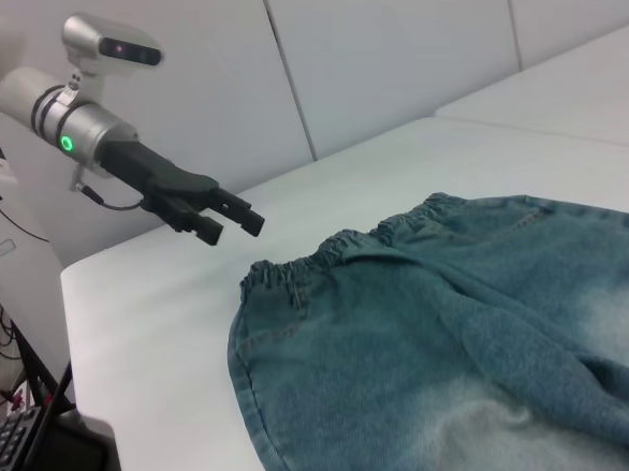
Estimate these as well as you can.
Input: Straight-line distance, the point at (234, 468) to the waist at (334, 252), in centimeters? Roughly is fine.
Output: About 26 cm.
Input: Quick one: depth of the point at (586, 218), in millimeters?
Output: About 555 mm.
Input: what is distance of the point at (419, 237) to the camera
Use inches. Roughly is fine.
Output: About 24 in.
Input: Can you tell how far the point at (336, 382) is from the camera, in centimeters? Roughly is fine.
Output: About 45 cm.
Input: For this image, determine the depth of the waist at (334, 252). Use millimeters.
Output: About 626 mm.
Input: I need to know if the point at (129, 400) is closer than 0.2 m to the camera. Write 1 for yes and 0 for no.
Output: 0
